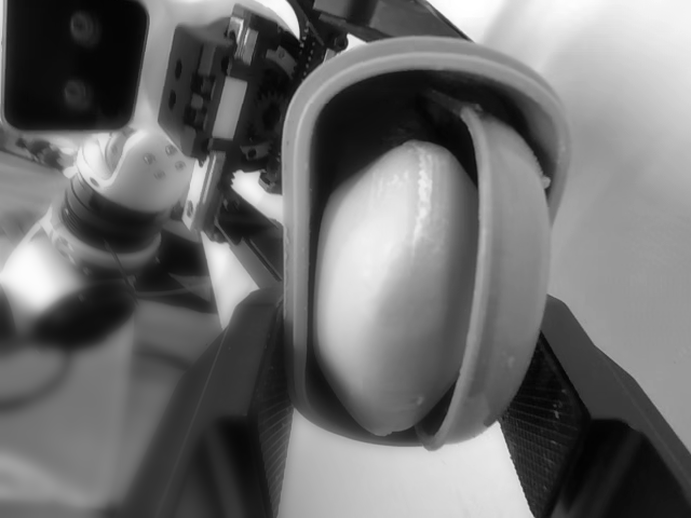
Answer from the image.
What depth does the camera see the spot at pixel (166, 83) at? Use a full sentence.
The spot at pixel (166, 83) has a depth from the camera of 137 millimetres.
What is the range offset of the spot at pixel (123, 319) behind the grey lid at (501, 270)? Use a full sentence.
Subtracting the depth of the grey lid at (501, 270) from that of the spot at pixel (123, 319) gives 252 millimetres.
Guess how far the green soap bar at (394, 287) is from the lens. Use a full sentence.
The range from the camera to the green soap bar at (394, 287) is 56 millimetres.
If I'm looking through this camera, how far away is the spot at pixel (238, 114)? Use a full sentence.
The spot at pixel (238, 114) has a depth from the camera of 136 millimetres.
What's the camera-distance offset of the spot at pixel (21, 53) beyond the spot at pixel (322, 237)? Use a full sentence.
In this image, the spot at pixel (21, 53) is behind the spot at pixel (322, 237) by roughly 49 millimetres.
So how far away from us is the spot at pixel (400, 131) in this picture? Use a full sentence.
Relative to the camera, the spot at pixel (400, 131) sits at a depth of 67 millimetres.
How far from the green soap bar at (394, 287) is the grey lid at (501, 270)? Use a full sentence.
The green soap bar at (394, 287) lies at a distance from the grey lid at (501, 270) of about 14 millimetres.
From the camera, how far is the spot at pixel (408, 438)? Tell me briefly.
The depth of the spot at pixel (408, 438) is 73 millimetres.
